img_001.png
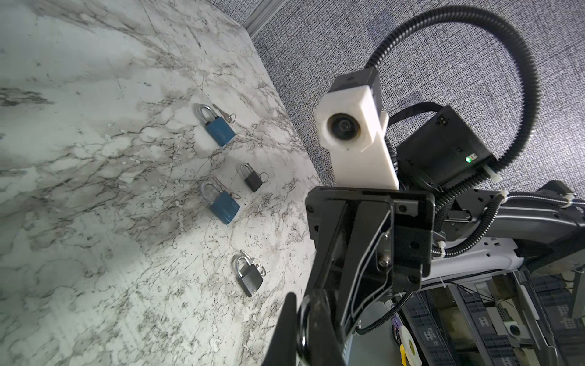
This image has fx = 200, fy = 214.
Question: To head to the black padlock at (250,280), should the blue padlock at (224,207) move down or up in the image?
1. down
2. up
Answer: 1

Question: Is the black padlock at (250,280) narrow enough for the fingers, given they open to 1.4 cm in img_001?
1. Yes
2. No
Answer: 2

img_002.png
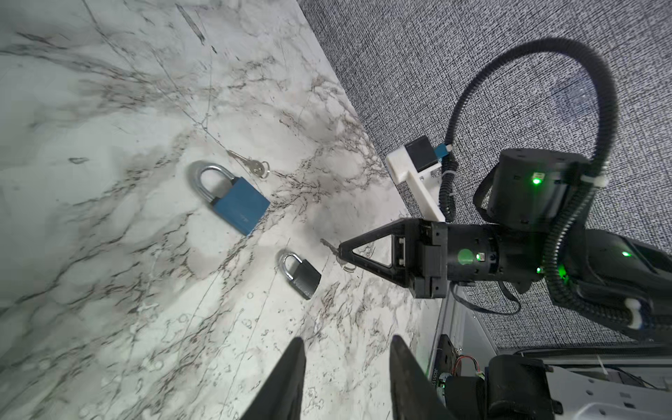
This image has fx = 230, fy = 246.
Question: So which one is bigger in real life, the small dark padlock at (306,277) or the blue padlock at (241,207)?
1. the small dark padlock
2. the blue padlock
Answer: 2

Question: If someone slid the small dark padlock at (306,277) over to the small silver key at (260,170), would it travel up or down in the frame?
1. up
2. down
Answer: 1

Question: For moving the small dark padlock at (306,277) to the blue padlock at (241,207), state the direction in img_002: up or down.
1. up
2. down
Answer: 1

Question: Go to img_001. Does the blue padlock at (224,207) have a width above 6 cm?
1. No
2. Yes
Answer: 1

